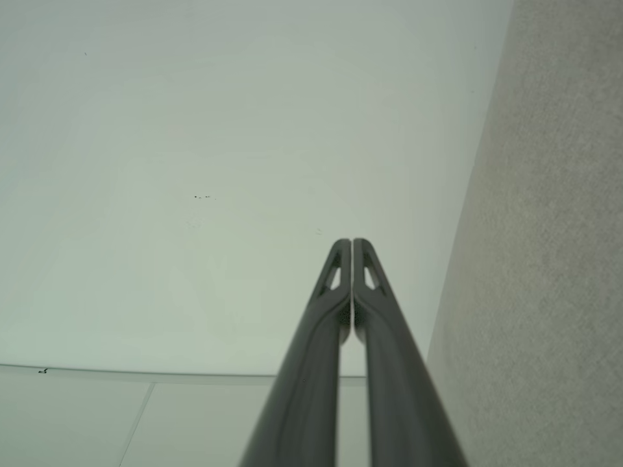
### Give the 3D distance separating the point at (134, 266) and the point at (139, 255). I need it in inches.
Somewhere around 1.7 in.

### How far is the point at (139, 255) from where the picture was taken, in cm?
Roughly 80.2 cm.

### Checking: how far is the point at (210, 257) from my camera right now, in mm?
Approximately 782 mm.

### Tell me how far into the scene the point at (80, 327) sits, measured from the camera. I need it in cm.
Its depth is about 94.0 cm.

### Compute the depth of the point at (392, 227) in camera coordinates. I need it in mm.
Estimated at 688 mm.

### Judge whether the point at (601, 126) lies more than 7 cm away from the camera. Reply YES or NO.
YES

